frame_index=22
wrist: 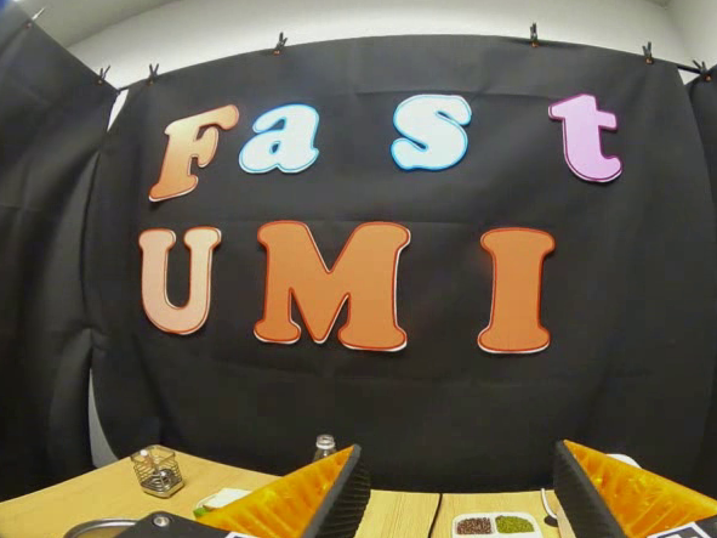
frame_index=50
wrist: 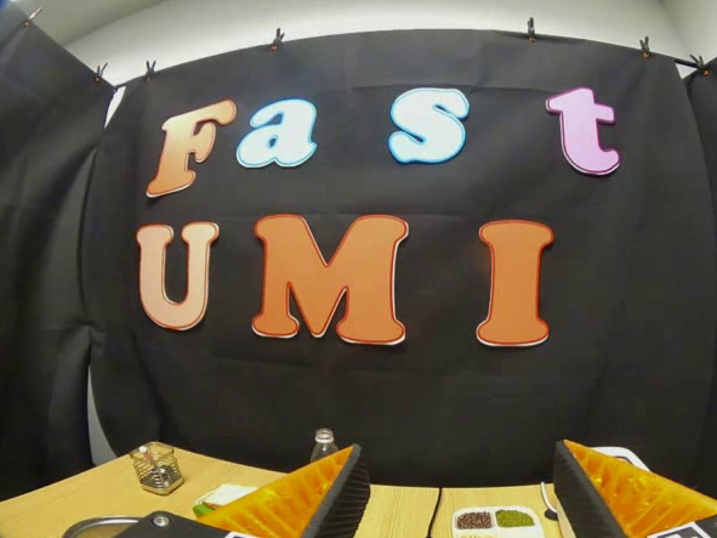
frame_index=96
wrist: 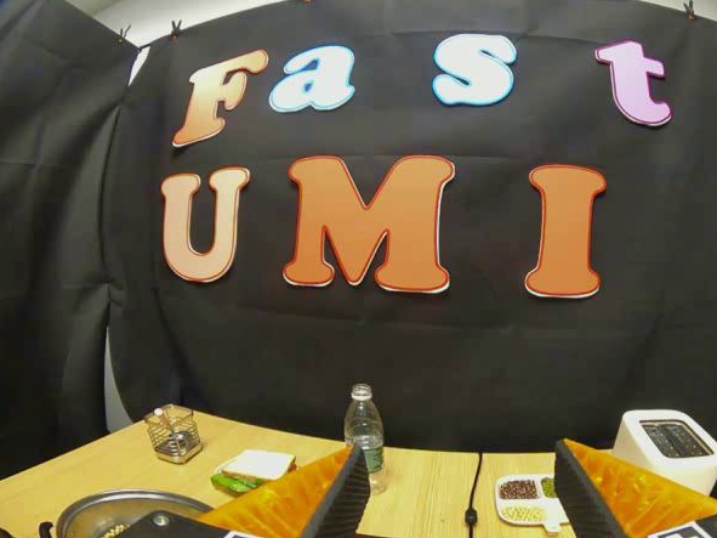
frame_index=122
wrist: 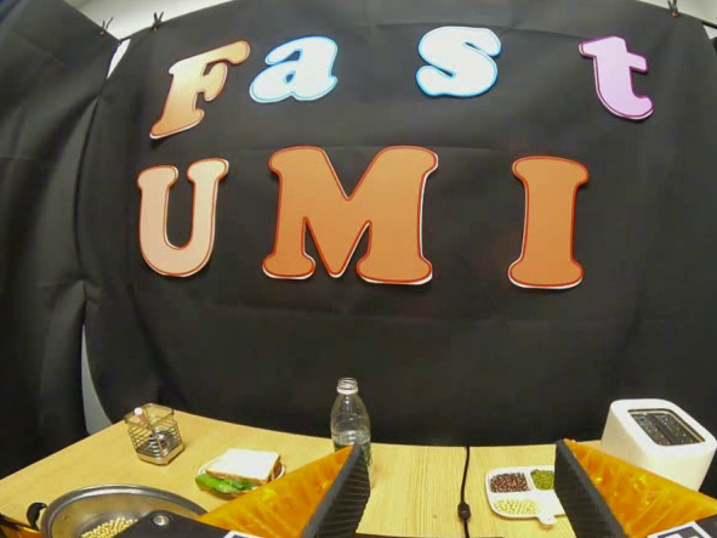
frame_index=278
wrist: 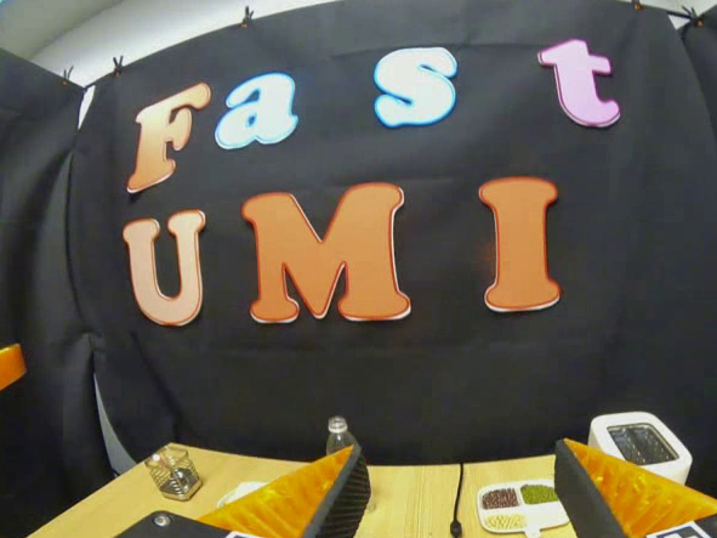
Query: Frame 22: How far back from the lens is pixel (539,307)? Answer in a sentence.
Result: The camera is 29.5 inches from pixel (539,307).
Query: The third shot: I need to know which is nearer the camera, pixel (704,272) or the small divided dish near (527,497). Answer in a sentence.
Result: The small divided dish near (527,497) is nearer.
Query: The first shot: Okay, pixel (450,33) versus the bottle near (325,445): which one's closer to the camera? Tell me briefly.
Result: The bottle near (325,445), it seems.
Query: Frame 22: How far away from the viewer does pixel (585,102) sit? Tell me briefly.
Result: Depth: 31.0 inches.
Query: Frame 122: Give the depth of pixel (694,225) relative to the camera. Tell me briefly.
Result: Maybe 23.9 inches.
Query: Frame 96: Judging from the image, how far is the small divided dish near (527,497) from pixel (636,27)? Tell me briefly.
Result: Best guess: 48.4 inches.
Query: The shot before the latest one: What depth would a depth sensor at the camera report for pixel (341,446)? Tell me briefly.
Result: Around 21.1 inches.
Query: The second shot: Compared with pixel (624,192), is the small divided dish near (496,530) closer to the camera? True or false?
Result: true
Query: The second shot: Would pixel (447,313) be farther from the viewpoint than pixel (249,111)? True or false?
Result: false
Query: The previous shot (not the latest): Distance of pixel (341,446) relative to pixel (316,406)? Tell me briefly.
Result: Straight line: 10.5 inches.
